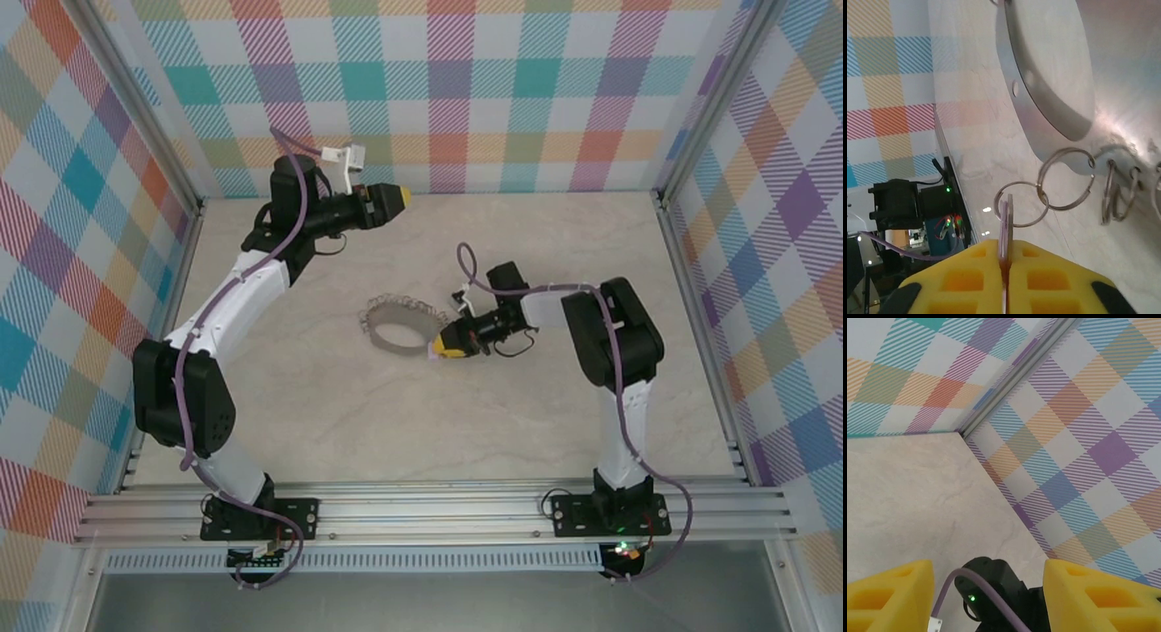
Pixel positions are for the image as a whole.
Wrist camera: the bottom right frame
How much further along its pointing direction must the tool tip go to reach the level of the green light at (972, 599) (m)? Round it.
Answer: 0.14m.
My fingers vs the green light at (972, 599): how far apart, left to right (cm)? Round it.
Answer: It's 2cm to the left.
